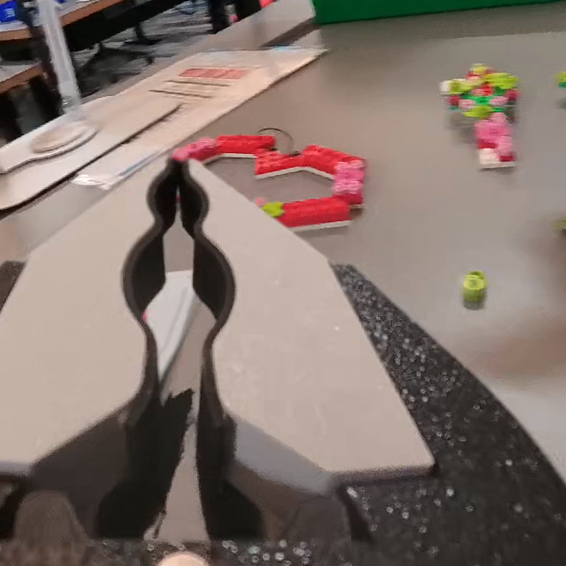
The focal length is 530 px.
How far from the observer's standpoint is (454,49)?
47.4 centimetres

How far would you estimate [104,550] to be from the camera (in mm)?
53

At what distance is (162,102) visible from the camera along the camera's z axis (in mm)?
530

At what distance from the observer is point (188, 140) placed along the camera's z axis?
443mm

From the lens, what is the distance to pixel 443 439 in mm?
76

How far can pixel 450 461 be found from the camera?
0.07 meters

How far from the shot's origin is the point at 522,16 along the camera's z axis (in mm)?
504

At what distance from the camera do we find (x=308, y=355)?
0.270ft
